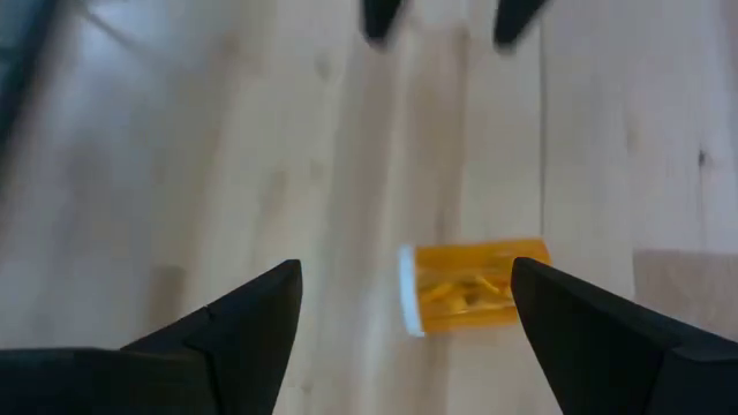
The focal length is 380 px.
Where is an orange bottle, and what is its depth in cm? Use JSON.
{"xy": [454, 277], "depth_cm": 19.9}
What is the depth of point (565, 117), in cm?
21.1
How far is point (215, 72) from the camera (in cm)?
28.9
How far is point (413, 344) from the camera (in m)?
0.20
